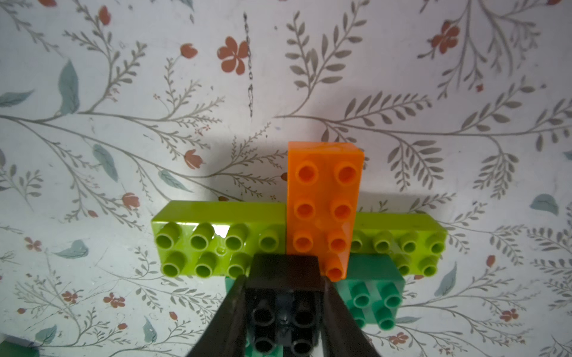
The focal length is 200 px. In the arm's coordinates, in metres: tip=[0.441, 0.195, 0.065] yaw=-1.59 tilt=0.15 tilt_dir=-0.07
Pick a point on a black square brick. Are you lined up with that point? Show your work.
Black square brick: pixel (283, 269)
Spot straight below the gripper: (285, 288)
Gap right in the image ≈ 0.000 m
Gap up in the image ≈ 0.012 m
Image right, in the arm's axes = (cos(yaw), sin(yaw)) = (cos(-1.59), sin(-1.59)) = (-0.019, -1.000)
Image up, in the arm's axes = (-sin(yaw), cos(yaw)) = (1.000, -0.019)
Move = gap right × image right + gap up × image up = 0.000 × (-0.019, -1.000) + 0.012 × (1.000, -0.019) = (0.012, 0.000) m
Goal = tip + move = (0.441, 0.195) + (0.012, 0.000) = (0.453, 0.195) m
Length of the move = √(0.012² + 0.000²) = 0.012 m
Lined up (within 0.02 m)? 0.012 < 0.02, so yes
